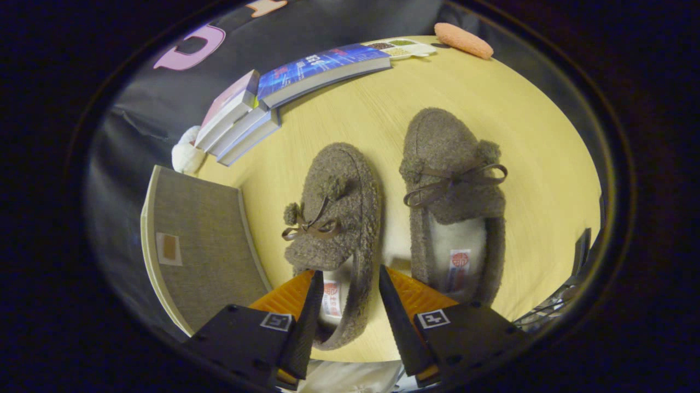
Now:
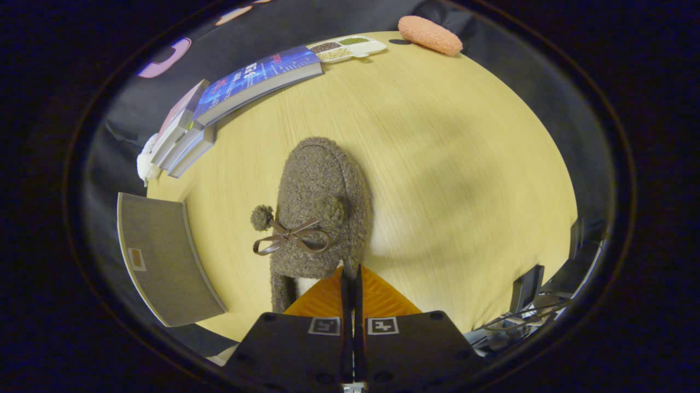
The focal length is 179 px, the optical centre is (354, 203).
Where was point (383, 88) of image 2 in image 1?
[451, 83]
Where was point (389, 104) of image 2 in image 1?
[462, 95]
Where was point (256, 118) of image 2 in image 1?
[334, 101]
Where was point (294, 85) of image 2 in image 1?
[366, 76]
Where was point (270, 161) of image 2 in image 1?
[367, 136]
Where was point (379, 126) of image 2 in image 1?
[463, 111]
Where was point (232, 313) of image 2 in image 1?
hidden
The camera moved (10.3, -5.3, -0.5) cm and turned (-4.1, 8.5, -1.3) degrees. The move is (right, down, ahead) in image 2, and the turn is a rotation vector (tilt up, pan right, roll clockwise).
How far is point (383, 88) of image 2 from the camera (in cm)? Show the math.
Same point in image 1: (451, 83)
Lens distortion: too large to triangulate
Depth ≈ 22.4 cm
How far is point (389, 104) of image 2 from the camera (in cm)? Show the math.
Same point in image 1: (462, 95)
Lens distortion: too large to triangulate
Depth ≈ 21.6 cm
